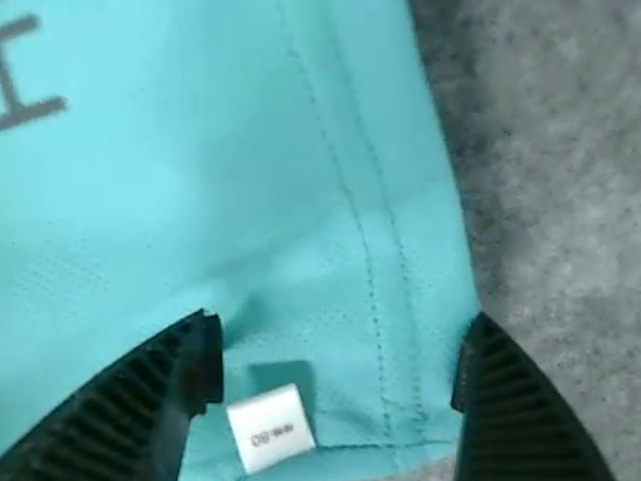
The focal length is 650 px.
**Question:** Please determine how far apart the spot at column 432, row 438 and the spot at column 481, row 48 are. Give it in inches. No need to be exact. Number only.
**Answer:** 3

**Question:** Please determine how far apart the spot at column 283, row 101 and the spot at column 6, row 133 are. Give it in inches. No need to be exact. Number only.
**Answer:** 2

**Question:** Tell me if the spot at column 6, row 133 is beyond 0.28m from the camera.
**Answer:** No.

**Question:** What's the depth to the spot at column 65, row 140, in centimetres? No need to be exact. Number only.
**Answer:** 12

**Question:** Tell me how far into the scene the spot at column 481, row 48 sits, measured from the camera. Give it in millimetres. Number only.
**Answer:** 122

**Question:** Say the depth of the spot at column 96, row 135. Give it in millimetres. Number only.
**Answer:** 117

